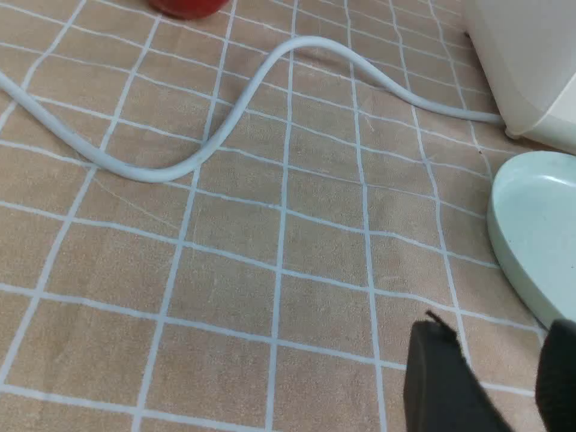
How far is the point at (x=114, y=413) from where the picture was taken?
Roughly 19.0 cm.
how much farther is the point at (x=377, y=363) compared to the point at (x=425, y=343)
Roughly 13.7 cm.
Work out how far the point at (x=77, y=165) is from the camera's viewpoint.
Roughly 26.3 cm.
